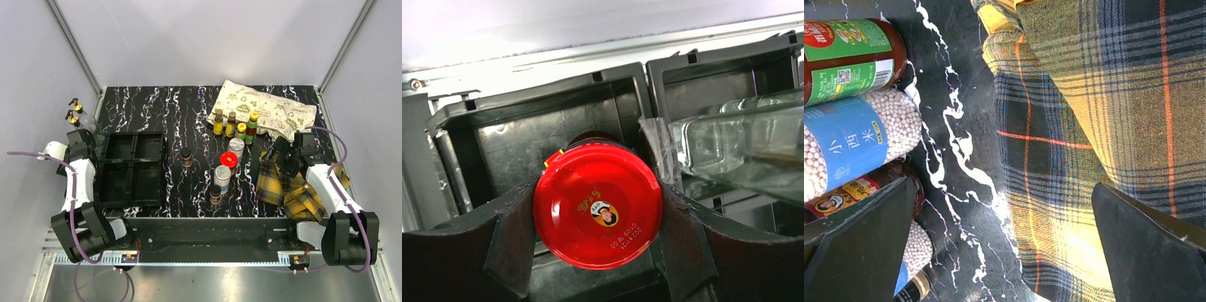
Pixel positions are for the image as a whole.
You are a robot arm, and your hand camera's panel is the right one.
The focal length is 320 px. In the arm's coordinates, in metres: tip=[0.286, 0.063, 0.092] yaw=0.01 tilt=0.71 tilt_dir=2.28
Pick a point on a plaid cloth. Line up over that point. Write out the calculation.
Plaid cloth: at (1131, 71)
Spot straight below the gripper: (1045, 152)
Error right in the image ≈ 0.048 m
Error up in the image ≈ 0.054 m
Image right, in the arm's axes = (cos(yaw), sin(yaw)) = (cos(0.01), sin(0.01)) = (1.000, 0.010)
Image up, in the arm's axes = (-sin(yaw), cos(yaw)) = (-0.010, 1.000)
Move = error right * image right + error up * image up = 0.048 * (1.000, 0.010) + 0.054 * (-0.010, 1.000) = (0.047, 0.054) m
Goal = tip + move = (0.286, 0.063) + (0.047, 0.054) = (0.333, 0.117) m
Distance to move = sqrt(0.047^2 + 0.054^2) = 0.072 m
Lined up to begin with (within 0.02 m)? 0.072 >= 0.02, so no
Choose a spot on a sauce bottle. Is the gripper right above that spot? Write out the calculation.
Sauce bottle: at (821, 63)
Spot straight below the gripper: (1045, 152)
Error right in the image ≈ -0.122 m
Error up in the image ≈ 0.053 m
Image right, in the arm's axes = (cos(yaw), sin(yaw)) = (cos(0.01), sin(0.01)) = (1.000, 0.010)
Image up, in the arm's axes = (-sin(yaw), cos(yaw)) = (-0.010, 1.000)
Move = error right * image right + error up * image up = -0.122 * (1.000, 0.010) + 0.053 * (-0.010, 1.000) = (-0.123, 0.052) m
Goal = tip + move = (0.286, 0.063) + (-0.123, 0.052) = (0.163, 0.115) m
Distance to move = sqrt((-0.123)^2 + 0.052^2) = 0.134 m
Lined up (within 0.02 m)? 0.134 >= 0.02, so no
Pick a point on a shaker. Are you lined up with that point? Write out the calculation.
Shaker: at (829, 145)
Spot straight below the gripper: (1045, 152)
Error right in the image ≈ -0.119 m
Error up in the image ≈ 0.005 m
Image right, in the arm's axes = (cos(yaw), sin(yaw)) = (cos(0.01), sin(0.01)) = (1.000, 0.010)
Image up, in the arm's axes = (-sin(yaw), cos(yaw)) = (-0.010, 1.000)
Move = error right * image right + error up * image up = -0.119 * (1.000, 0.010) + 0.005 * (-0.010, 1.000) = (-0.119, 0.004) m
Goal = tip + move = (0.286, 0.063) + (-0.119, 0.004) = (0.167, 0.067) m
Distance to move = sqrt((-0.119)^2 + 0.004^2) = 0.119 m
Lined up (within 0.02 m)? 0.119 >= 0.02, so no
